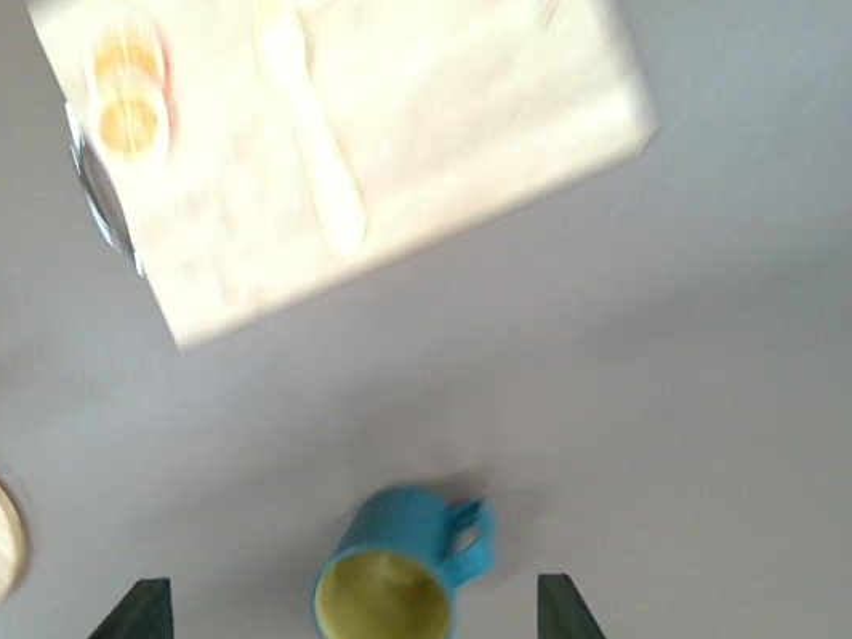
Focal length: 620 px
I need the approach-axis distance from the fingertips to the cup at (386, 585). about 230 mm
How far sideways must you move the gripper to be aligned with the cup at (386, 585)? right 7 mm
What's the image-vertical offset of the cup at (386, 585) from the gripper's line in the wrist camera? down 116 mm
